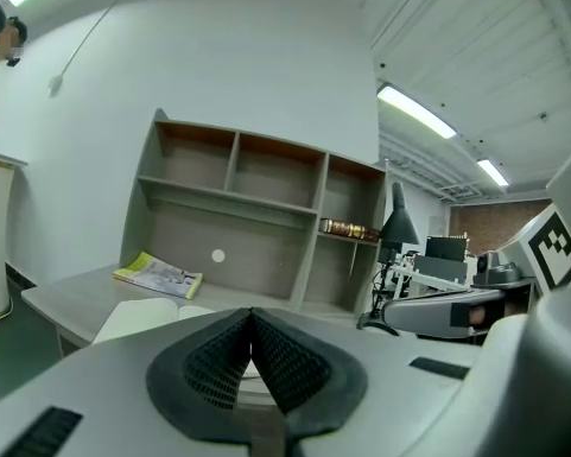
**Question:** How far does the camera sit from the spot at pixel (357, 169)? Tell me briefly.
**Answer:** Maybe 68.0 cm.

**Question:** Checking: how far is the spot at pixel (412, 232) from the spot at pixel (357, 165)? Tell me briefly.
**Answer:** Close to 31.1 cm.

**Question:** which of the spot at pixel (176, 167) and the spot at pixel (412, 232) does the camera see from farther away
Answer in a sentence.
**Answer:** The spot at pixel (176, 167) is further away.

**Question:** Report the depth value at the spot at pixel (323, 271). Tell me briefly.
**Answer:** 75.1 cm or so.

**Question:** From the camera, how far is the spot at pixel (210, 205)? Tell me briefly.
**Answer:** Around 63.5 cm.

**Question:** Find which of the spot at pixel (357, 165) and the spot at pixel (159, 318) lies farther from the camera. Answer in a sentence.
**Answer:** I'd go with the spot at pixel (357, 165).

**Question:** What is the direct line distance between the spot at pixel (210, 205) and the spot at pixel (176, 167)? Tell me briefly.
**Answer:** Approximately 22.7 cm.

